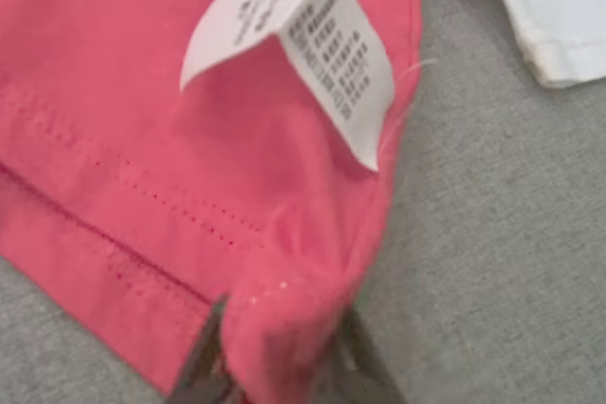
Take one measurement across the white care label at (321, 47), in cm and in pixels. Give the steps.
Physical size ≈ 3.9 cm
Edges: (212, 1), (393, 77)
Size in pixels = √((393 - 212)² + (77 - 1)²) = 196 px
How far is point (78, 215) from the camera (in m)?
0.11
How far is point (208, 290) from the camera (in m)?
0.11
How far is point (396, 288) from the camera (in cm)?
12.1
